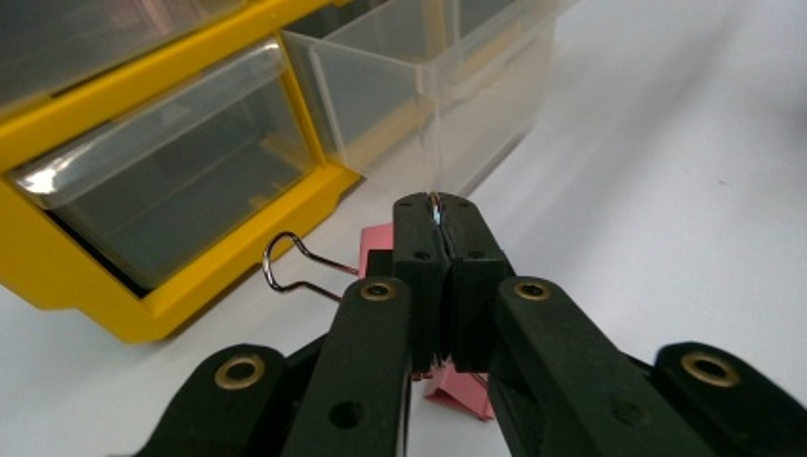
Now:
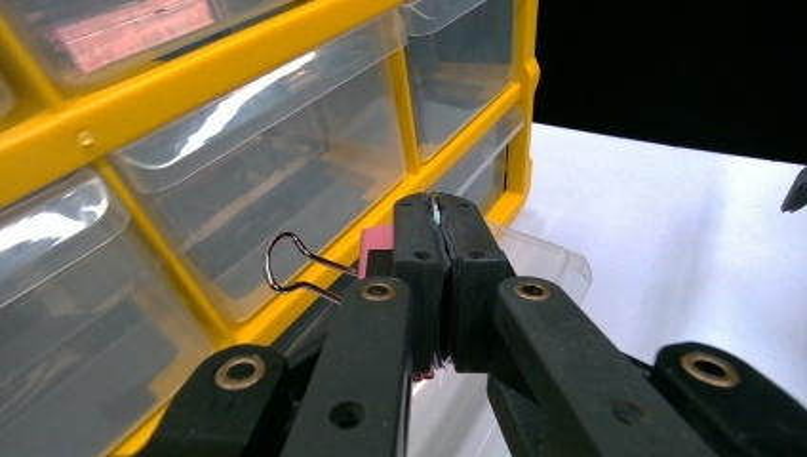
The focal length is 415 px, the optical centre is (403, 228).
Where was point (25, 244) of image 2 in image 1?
out of view
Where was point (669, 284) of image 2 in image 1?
[674, 82]
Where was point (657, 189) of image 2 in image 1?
[677, 19]
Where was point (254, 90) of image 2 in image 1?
out of view
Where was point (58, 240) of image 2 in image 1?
out of view
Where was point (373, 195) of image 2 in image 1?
out of view
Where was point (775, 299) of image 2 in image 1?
[780, 87]
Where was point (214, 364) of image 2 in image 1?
on the gripper
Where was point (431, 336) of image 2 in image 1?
on the gripper
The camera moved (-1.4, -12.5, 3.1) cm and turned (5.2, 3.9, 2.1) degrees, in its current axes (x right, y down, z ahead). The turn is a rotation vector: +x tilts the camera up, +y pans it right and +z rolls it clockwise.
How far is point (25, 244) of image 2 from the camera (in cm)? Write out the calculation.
Same point in image 1: out of view, so can't triangulate
Estimated depth ≈ 8.9 cm
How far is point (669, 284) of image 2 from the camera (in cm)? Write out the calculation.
Same point in image 1: (674, 82)
Lens distortion: small
With the camera's turn undone = (674, 82) rotated by (-5.2, -3.9, -2.1) degrees = (624, 119)
Disparity in y = 119 − 284 = -165 px
Pixels from centre = 119 − 228 = -109 px
Depth = (focal length × move down − pixels from centre × move ahead) ÷ disparity = (415 × (-12.5) − (-109) × 3.1) ÷ (-165) = (-5187.5 − (-337.9)) ÷ (-165) = -4849.6 ÷ (-165) = 29.4 cm
